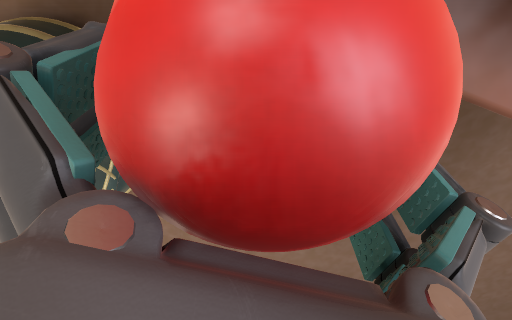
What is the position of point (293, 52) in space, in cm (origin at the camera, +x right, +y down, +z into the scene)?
(0.3, -0.9, 2.5)

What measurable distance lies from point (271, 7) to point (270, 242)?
0.028m

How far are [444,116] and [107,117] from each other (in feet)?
0.131

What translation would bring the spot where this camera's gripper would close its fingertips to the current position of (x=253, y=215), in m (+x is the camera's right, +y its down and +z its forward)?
(0.002, 0.019, -0.094)

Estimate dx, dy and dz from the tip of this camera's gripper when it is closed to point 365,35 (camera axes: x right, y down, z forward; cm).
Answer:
(1.2, 0.1, -10.3)

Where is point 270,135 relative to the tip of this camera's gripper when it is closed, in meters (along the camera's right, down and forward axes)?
(0.003, 0.010, -0.101)

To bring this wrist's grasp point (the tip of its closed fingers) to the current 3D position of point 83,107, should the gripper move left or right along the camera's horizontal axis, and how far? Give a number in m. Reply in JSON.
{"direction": "left", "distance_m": 0.052}

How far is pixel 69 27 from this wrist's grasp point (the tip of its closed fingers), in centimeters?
85.5

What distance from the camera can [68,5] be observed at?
2.471ft

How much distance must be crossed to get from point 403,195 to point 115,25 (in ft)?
0.134

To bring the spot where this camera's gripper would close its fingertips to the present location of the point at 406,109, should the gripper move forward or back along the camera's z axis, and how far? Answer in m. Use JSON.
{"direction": "back", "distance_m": 0.100}

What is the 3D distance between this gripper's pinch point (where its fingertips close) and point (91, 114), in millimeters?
64

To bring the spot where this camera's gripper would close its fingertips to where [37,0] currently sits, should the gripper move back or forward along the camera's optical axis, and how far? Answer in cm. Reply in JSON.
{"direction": "forward", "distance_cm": 61.9}

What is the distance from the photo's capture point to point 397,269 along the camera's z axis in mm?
100

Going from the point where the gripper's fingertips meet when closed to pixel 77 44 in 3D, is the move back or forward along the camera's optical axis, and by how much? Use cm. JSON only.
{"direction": "back", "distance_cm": 4.9}

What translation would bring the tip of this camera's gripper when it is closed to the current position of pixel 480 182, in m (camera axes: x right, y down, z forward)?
(0.852, 0.097, 0.943)

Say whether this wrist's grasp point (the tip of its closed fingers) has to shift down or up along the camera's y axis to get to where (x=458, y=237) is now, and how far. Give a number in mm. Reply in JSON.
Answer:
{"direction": "down", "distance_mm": 31}

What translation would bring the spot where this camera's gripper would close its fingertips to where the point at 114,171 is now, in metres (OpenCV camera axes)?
(-0.381, 0.043, 0.636)

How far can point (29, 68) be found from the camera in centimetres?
6.5

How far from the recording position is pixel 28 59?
0.065 meters
